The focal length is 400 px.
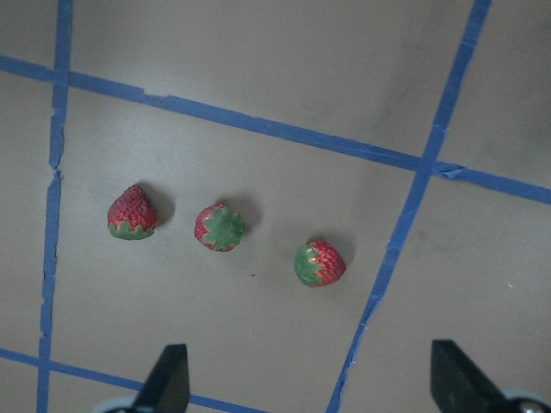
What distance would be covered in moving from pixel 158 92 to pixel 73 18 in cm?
6.6

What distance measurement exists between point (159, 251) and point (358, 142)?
16.0 centimetres

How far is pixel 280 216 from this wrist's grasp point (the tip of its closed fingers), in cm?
12.9

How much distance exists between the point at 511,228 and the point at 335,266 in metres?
0.124

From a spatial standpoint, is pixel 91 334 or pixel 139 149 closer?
pixel 139 149

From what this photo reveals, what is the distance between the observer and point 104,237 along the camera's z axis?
29.0cm

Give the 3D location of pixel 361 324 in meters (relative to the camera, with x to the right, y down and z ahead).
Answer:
(0.064, 0.088, 0.302)

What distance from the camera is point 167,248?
11.43 inches

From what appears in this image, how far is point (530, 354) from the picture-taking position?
0.302 metres

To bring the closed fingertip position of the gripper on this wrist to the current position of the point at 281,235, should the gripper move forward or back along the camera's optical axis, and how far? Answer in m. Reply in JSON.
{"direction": "forward", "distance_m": 0.122}

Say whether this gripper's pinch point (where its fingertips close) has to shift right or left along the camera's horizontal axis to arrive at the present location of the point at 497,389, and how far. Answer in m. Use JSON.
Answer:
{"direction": "right", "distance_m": 0.050}

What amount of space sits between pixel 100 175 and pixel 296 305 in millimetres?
168

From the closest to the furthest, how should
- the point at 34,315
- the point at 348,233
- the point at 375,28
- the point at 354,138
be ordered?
the point at 375,28 → the point at 354,138 → the point at 348,233 → the point at 34,315

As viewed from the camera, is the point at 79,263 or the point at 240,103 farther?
the point at 79,263

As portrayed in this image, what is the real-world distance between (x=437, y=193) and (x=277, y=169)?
10.8 cm

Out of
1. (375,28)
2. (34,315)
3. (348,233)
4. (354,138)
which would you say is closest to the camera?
(375,28)

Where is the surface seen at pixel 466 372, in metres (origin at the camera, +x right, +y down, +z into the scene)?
(0.057, 0.050, 0.121)

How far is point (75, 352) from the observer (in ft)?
1.068

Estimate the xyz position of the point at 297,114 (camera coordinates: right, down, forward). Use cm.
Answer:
(1.3, -5.9, 25.4)

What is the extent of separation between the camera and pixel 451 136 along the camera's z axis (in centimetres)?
25.3

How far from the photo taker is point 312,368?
318mm

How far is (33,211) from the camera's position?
28.6 cm

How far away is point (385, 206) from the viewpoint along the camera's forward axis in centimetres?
27.1

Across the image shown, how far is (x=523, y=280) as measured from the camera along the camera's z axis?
11.13 inches

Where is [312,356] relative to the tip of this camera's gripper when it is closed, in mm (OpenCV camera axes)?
(16, 59, 154)

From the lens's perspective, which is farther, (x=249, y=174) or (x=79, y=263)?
(x=79, y=263)

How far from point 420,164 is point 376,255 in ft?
0.228
